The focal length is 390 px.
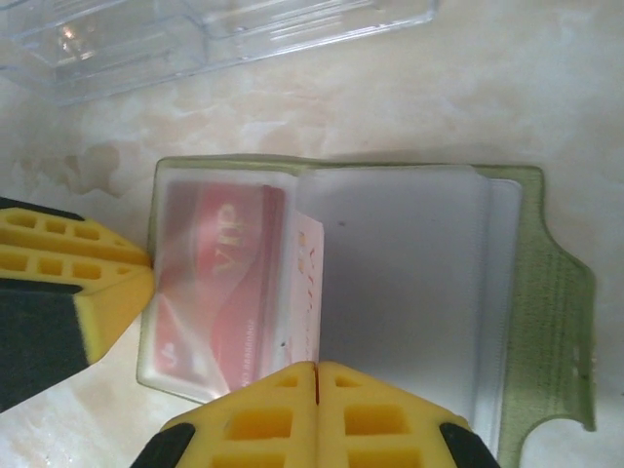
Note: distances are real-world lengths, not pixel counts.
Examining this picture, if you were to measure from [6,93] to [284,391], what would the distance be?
257 millimetres

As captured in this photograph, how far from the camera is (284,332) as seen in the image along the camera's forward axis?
0.480ft

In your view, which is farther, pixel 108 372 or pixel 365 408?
pixel 108 372

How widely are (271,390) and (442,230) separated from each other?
0.079m

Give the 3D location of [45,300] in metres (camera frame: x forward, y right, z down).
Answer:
(0.124, -0.087, 0.021)

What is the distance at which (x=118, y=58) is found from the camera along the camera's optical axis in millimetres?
192

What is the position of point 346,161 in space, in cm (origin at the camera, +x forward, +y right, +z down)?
(14.8, 1.3, -3.0)

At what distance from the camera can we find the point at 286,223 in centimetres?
15.3

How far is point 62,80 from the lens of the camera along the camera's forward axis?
0.678ft

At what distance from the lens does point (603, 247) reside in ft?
0.385

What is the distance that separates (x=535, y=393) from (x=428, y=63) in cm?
11.8

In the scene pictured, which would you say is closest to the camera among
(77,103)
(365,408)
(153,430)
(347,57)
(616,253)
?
(365,408)

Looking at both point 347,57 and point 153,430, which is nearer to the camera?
point 347,57

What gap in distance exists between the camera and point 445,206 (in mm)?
126

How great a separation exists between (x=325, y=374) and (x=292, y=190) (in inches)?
3.44

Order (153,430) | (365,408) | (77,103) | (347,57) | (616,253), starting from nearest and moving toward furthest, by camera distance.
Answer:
(365,408) < (616,253) < (347,57) < (153,430) < (77,103)

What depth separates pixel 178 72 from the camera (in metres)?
0.178

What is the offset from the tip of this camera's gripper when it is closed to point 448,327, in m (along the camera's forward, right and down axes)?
(0.032, 0.044, -0.006)

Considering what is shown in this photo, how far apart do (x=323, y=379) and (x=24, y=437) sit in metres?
0.220

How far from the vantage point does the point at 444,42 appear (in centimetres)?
13.6

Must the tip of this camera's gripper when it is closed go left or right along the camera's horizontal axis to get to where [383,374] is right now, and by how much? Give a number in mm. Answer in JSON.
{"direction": "right", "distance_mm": 24}

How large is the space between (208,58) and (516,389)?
180 millimetres

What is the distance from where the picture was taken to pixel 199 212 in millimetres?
171

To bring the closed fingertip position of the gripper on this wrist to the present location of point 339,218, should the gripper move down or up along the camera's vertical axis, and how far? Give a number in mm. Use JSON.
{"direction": "up", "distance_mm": 42}

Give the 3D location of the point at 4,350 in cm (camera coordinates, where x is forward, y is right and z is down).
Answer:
(12.6, -10.2, 3.7)

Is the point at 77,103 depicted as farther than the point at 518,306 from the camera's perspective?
Yes

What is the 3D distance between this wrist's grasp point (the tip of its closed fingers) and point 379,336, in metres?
0.045
